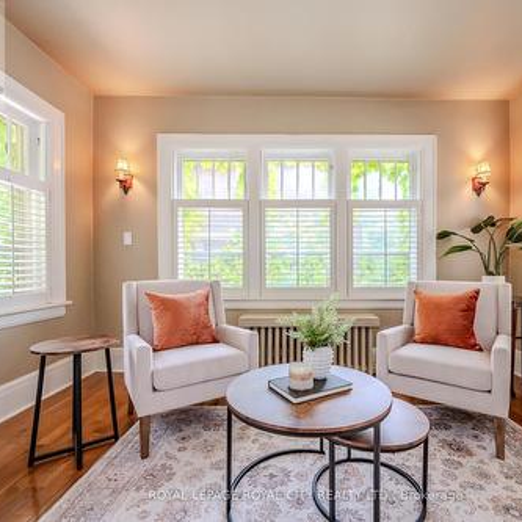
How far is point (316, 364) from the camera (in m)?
1.66
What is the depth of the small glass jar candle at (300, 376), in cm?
152.8
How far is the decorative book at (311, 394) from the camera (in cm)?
153.7
